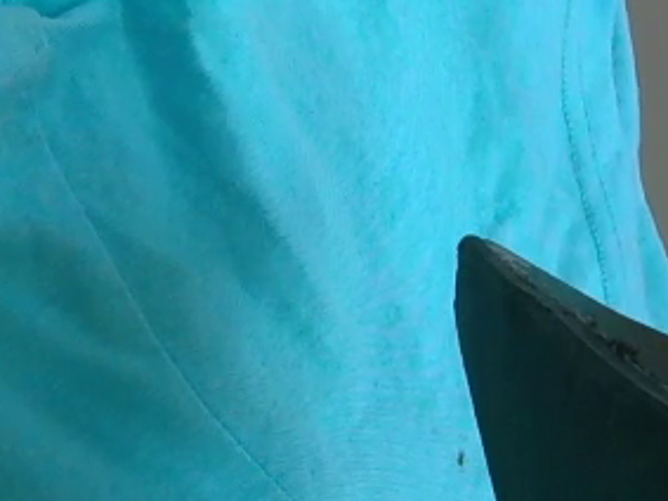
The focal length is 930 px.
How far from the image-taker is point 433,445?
0.673 feet

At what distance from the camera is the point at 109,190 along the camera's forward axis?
159mm

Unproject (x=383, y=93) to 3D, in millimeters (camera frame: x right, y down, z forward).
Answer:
(11, -35, 206)

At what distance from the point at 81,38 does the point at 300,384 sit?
7.7 cm

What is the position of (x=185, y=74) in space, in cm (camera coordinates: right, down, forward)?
(-2.7, -3.2, 16.3)

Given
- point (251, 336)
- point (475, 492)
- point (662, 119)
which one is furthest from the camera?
point (662, 119)

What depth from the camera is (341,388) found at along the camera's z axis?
0.187 m

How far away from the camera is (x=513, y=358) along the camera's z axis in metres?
0.128

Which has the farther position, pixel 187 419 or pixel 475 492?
pixel 475 492

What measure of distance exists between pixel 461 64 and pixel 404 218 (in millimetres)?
43

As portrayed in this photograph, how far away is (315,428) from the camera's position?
0.596 ft

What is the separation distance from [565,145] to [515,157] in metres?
0.019

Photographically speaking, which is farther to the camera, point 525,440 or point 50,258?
point 50,258

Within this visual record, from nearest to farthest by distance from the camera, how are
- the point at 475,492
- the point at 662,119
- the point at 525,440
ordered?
the point at 525,440 < the point at 475,492 < the point at 662,119

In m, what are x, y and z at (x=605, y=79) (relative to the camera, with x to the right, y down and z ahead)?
(0.071, -0.046, 0.254)

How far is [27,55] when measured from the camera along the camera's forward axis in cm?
14.2

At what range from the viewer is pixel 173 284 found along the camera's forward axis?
16.4cm

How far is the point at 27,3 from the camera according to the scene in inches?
5.98

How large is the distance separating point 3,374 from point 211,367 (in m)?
0.038

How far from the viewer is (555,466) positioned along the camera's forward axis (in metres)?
0.115

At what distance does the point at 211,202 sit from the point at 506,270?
59 mm

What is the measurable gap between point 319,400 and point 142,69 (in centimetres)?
7.2
